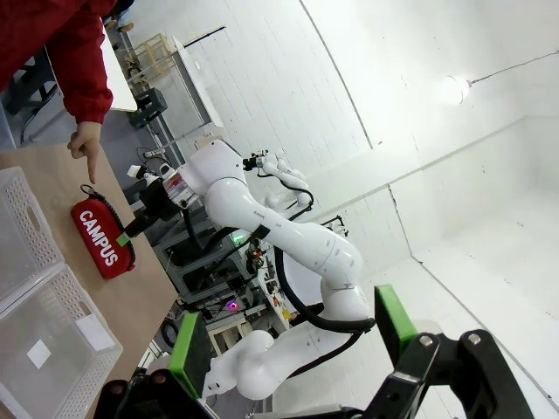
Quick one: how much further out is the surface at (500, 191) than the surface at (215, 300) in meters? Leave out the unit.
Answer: 1.11
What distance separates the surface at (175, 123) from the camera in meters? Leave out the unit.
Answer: 4.24
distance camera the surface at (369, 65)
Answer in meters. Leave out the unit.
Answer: 3.68
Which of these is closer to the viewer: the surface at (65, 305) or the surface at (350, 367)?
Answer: surface at (65, 305)
